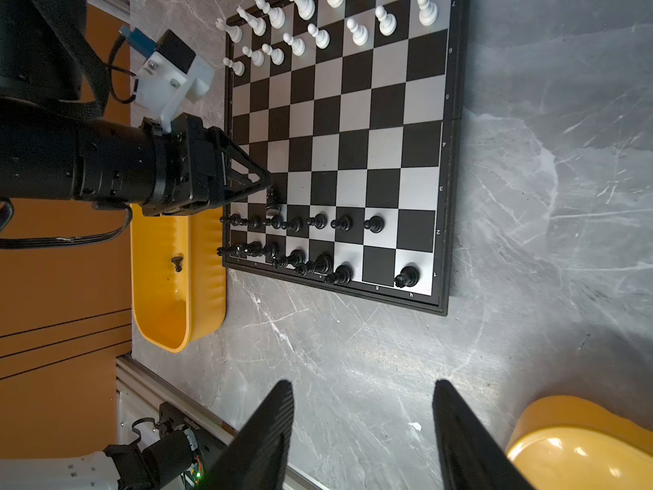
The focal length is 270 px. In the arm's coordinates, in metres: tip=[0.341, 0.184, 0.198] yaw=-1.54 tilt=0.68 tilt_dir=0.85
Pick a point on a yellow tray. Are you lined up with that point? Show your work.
Yellow tray: at (204, 276)
Where the gripper would land if it went straight down: (461, 291)
Gap right in the image ≈ -0.336 m
Gap up in the image ≈ -0.007 m (as if seen from straight overhead; perspective puts the point's pixel above the landing spot)
Image right, in the arm's axes = (cos(yaw), sin(yaw)) = (cos(-1.54), sin(-1.54)) = (0.031, -1.000)
Image up, in the arm's axes = (-sin(yaw), cos(yaw)) = (1.000, 0.031)
Move = gap right * image right + gap up * image up = -0.336 * (0.031, -1.000) + (-0.007) * (1.000, 0.031) = (-0.017, 0.336) m
Target = tip + move = (0.341, 0.184) + (-0.017, 0.336) = (0.324, 0.520) m
Length of the move = sqrt((-0.017)^2 + 0.336^2) = 0.336 m
Lined up (within 0.02 m)? 0.336 >= 0.02, so no
